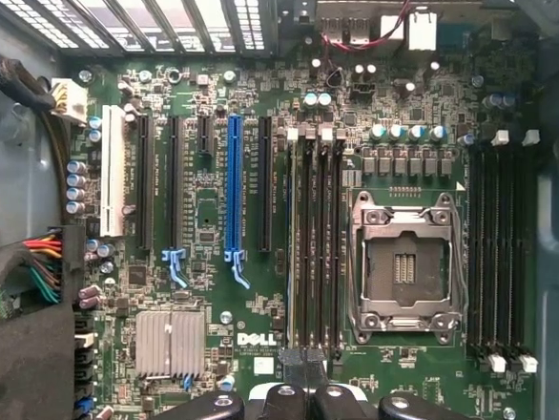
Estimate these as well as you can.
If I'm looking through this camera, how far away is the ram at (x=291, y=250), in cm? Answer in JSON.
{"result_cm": 24.7}

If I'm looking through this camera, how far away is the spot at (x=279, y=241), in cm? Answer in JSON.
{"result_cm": 25.8}

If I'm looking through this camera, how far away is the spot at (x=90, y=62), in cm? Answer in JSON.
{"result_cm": 26.4}

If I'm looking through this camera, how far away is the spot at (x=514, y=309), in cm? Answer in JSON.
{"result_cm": 25.1}

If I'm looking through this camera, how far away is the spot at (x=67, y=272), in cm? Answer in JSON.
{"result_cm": 23.9}

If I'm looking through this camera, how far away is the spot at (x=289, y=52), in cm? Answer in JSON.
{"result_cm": 26.2}

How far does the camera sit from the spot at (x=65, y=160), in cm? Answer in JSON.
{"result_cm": 25.9}

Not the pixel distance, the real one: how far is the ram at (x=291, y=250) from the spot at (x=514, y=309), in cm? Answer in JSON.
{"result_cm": 15.9}

